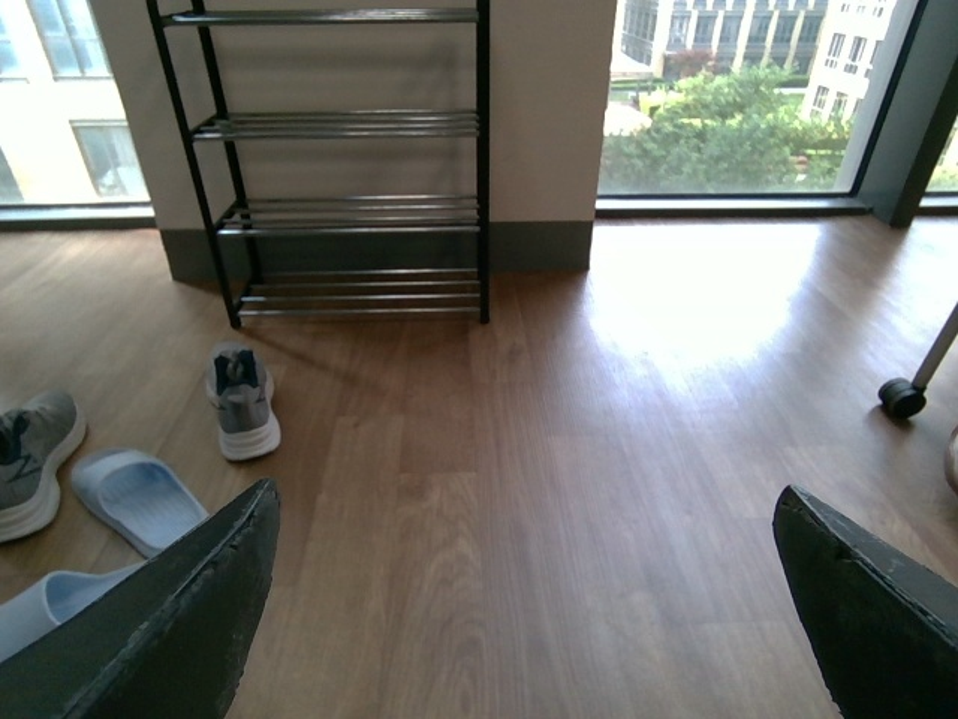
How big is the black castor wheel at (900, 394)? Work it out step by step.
Real size ≈ 5.9 cm
Edge pixels: (895, 379), (909, 416)
Apparent size = √((909 − 895)² + (416 − 379)²) = 40 px
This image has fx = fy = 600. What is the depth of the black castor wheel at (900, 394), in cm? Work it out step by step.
Depth = focal length × real size ÷ apparent size = 600 × 5.9 ÷ 40 = 88.5 cm
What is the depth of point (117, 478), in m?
0.755
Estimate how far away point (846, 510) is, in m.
0.771
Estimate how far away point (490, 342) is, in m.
1.106
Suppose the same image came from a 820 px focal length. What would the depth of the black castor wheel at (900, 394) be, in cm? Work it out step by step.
Depth = focal length × real size ÷ apparent size = 820 × 5.9 ÷ 40 = 121.0 cm
